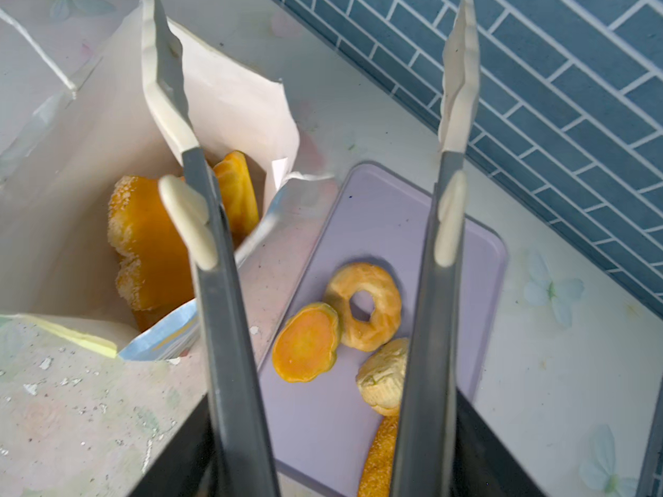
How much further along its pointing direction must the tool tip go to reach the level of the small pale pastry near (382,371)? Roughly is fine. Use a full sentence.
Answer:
Along where the gripper points, the separation between its tips and the small pale pastry near (382,371) is 21 centimetres.
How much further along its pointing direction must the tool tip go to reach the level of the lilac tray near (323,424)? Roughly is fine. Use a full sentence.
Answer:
Along where the gripper points, the separation between its tips and the lilac tray near (323,424) is 21 centimetres.
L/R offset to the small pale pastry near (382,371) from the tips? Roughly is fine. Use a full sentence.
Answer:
Lining my fingers up with the small pale pastry near (382,371) takes a sideways move of 7 centimetres right.
